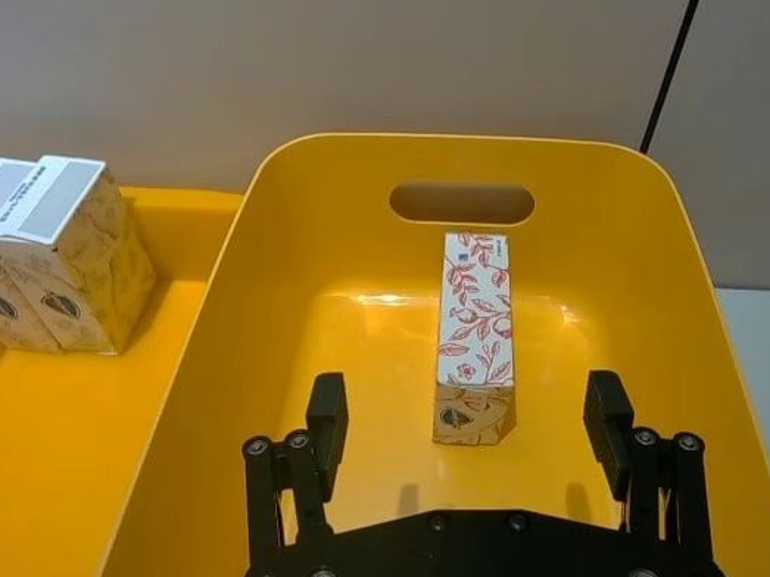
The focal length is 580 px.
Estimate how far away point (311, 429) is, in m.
0.155
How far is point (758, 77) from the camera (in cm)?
27.1
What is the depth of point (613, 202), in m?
0.311
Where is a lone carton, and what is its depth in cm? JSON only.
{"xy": [476, 311], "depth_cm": 29.1}
